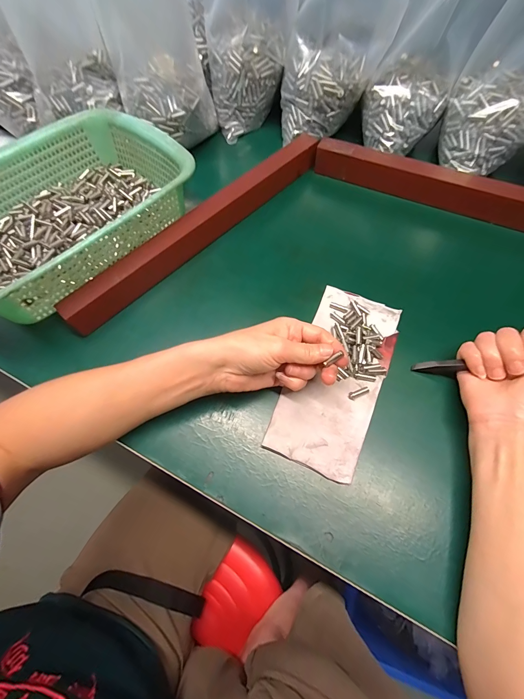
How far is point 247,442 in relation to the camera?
286 millimetres

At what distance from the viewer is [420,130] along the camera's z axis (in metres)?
0.407

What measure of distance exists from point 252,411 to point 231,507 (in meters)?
0.085

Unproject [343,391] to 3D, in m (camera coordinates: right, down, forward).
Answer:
(0.082, 0.042, 0.303)

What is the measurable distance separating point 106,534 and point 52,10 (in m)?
0.699

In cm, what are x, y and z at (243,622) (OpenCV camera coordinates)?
(-2.7, 41.1, 45.6)

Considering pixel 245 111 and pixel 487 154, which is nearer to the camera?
pixel 487 154

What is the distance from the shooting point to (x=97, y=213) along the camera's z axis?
372 mm

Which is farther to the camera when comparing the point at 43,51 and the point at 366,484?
the point at 43,51

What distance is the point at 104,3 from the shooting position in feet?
1.110

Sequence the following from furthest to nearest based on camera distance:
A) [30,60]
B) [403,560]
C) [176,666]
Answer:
[30,60] > [176,666] > [403,560]

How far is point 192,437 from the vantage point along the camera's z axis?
0.952 ft

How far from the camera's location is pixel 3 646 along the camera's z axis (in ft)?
0.605

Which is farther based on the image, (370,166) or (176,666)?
(370,166)

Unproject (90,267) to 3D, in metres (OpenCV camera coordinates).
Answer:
(-0.186, -0.089, 0.329)

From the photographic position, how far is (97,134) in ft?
1.367

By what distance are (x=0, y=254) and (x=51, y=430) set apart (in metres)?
0.266

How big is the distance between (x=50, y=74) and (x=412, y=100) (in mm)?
477

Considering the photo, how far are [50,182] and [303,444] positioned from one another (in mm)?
474

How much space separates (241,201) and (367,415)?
30.2 cm

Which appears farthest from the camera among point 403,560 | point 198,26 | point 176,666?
point 198,26

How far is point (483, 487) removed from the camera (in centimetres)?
24.0

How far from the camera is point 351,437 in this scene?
281mm
